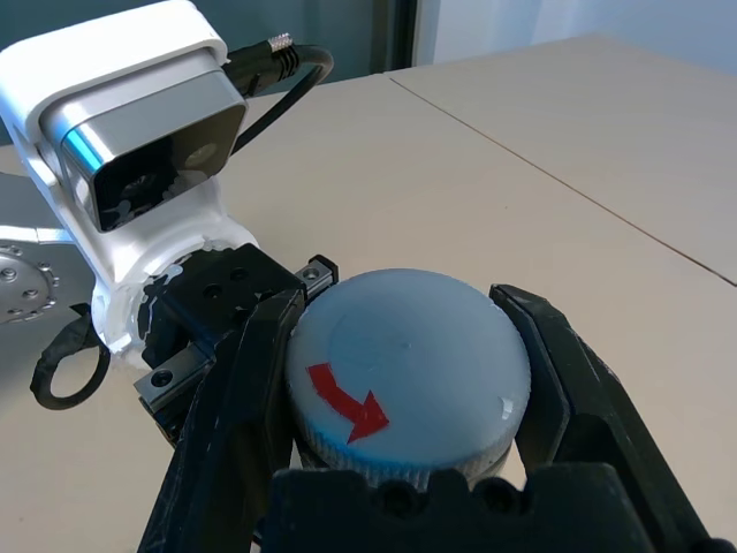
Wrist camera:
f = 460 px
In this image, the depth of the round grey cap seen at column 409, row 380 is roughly 8.9 cm.
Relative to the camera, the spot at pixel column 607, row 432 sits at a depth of 7.6 cm.
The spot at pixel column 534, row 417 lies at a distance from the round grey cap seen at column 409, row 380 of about 2.7 cm.
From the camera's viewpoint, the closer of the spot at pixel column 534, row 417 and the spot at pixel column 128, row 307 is the spot at pixel column 534, row 417.
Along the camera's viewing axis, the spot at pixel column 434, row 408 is 8.4 cm out.
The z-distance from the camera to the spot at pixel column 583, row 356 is 9.2 cm.
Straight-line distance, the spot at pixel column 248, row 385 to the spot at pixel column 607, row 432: 6.4 cm.
